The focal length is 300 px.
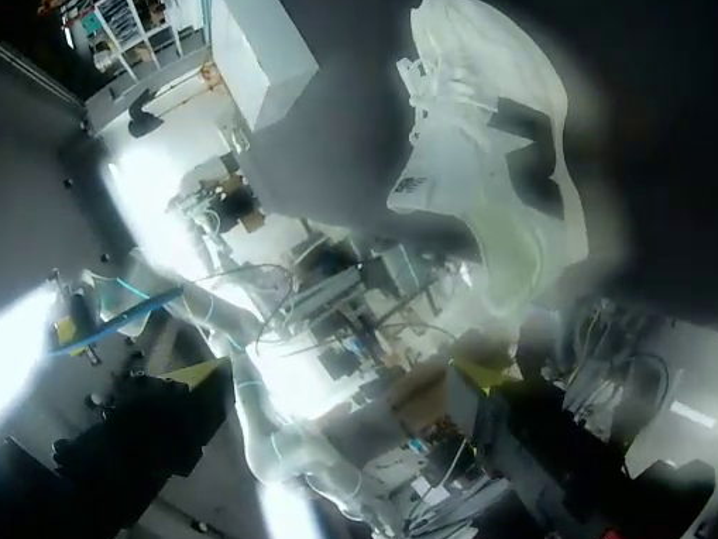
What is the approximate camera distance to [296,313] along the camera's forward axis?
2.26m

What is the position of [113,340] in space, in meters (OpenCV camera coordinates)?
(-3.103, 0.955, 2.765)

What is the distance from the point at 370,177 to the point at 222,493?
4374 millimetres

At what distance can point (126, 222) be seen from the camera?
3.57 metres

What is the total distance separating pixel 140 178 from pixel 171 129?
0.93 metres

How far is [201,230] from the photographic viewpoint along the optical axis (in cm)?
161.5

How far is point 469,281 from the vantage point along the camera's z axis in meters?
1.89

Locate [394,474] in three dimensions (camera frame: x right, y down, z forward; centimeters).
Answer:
(62.2, 337.2, 402.9)

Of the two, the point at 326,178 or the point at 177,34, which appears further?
the point at 177,34

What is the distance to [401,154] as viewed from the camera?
1.419 ft

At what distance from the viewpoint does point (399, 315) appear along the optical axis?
136.51 inches

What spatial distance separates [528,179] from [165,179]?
192.62 inches

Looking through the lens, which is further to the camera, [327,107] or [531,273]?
[327,107]

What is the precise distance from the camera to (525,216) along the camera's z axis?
0.19m

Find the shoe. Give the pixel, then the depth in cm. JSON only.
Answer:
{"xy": [494, 155], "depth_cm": 18.3}

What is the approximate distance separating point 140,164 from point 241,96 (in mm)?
4413

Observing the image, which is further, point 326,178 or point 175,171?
point 175,171

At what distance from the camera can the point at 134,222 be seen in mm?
3633
